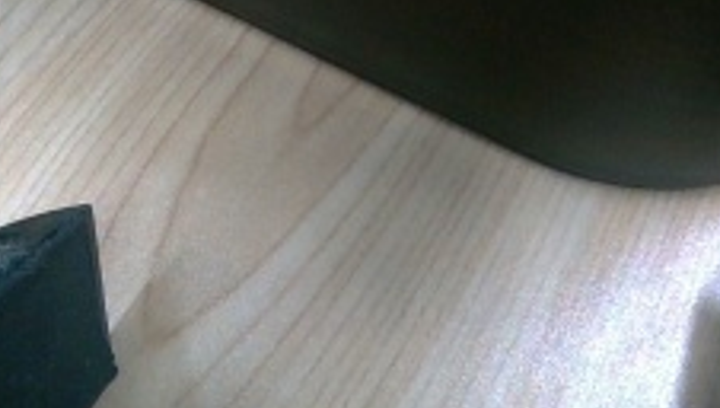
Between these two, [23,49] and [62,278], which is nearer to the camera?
[62,278]

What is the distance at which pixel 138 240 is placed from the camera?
103 mm

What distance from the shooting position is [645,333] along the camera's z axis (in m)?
0.095

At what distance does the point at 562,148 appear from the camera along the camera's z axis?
100 mm

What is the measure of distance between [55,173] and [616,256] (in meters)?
0.086

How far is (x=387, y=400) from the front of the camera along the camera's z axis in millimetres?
92

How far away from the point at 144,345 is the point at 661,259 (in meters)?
0.075

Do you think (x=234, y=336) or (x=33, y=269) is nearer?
(x=33, y=269)

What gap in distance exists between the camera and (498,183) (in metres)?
0.106

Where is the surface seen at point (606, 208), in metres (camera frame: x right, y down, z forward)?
(0.037, 0.001, 0.103)

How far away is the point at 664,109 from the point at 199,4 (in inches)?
3.09

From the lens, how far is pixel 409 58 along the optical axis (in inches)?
3.99

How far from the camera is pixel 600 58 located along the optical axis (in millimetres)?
82

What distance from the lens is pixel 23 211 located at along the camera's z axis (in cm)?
10.5

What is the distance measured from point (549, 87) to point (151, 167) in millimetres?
61

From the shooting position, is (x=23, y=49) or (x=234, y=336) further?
(x=23, y=49)

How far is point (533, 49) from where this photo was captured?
0.280 feet

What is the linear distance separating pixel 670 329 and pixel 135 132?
0.086 meters

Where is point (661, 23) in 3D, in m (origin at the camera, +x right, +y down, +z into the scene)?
(0.033, -0.019, 0.074)

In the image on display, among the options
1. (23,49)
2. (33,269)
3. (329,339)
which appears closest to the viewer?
(33,269)

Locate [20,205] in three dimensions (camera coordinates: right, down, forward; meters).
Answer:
(-0.051, 0.000, 0.106)

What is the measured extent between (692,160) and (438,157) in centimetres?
3.6

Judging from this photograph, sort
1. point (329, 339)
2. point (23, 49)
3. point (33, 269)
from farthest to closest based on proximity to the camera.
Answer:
point (23, 49) → point (329, 339) → point (33, 269)
